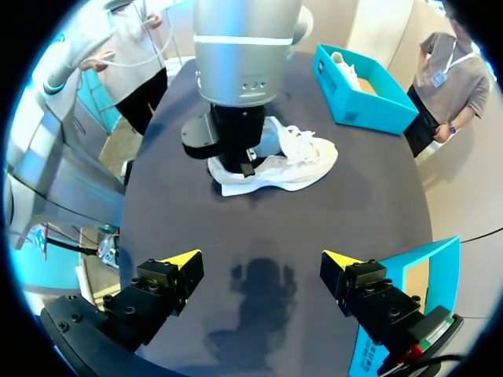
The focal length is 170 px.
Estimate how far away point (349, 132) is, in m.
0.435
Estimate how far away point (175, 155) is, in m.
0.414
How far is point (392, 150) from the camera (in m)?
0.418
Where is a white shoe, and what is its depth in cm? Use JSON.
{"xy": [310, 157], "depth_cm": 32.0}
